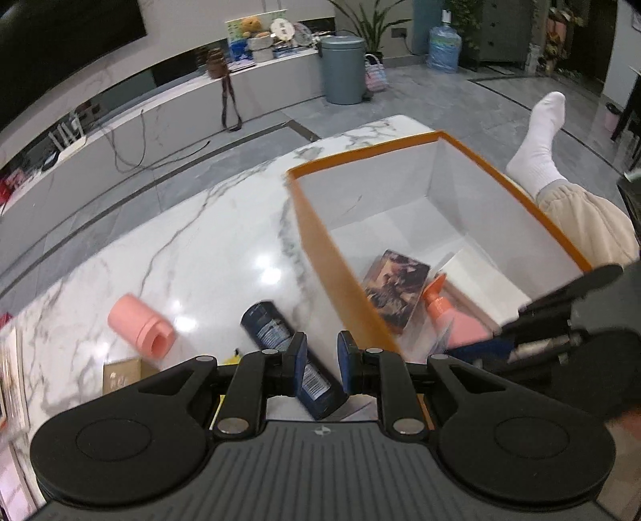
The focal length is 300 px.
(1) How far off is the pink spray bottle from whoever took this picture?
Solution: 26.6 cm.
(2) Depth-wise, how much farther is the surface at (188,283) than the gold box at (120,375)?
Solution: 11.8 cm.
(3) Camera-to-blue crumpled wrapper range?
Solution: Not visible.
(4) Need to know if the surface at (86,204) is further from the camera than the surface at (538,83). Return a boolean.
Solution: False
